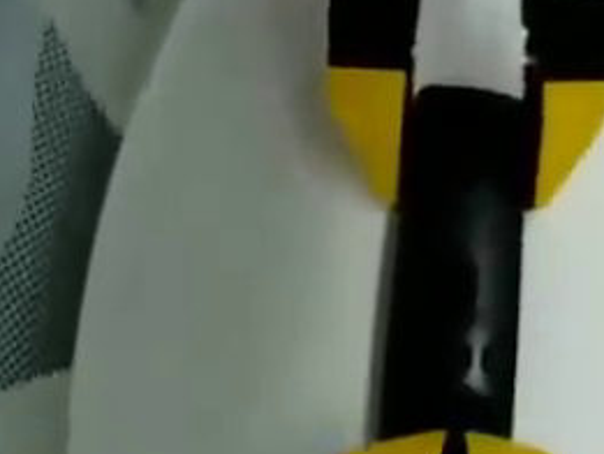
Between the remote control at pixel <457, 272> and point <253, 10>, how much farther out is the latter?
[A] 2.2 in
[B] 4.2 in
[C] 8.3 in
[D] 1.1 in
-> A
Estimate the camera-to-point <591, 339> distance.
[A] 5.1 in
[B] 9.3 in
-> A
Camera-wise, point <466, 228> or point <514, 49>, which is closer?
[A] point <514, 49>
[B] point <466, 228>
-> B
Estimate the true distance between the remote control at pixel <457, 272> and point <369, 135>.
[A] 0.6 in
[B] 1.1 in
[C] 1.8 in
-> C
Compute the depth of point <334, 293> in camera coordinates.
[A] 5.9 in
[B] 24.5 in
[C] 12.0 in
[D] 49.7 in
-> A
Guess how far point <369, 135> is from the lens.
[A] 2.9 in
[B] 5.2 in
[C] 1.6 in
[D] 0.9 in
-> B
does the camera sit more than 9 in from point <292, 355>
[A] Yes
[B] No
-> B
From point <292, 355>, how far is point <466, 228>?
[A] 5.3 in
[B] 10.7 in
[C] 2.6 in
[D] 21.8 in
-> C
